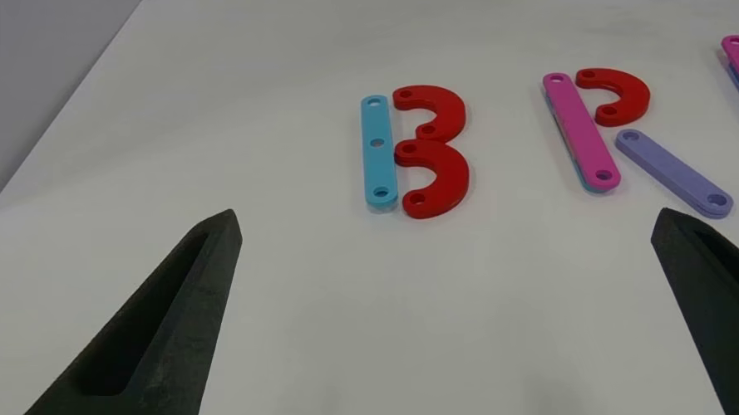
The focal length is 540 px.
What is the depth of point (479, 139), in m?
0.363
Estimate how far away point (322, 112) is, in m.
0.409
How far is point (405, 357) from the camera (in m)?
0.254
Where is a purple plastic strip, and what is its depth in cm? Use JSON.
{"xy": [707, 198], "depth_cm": 29.8}
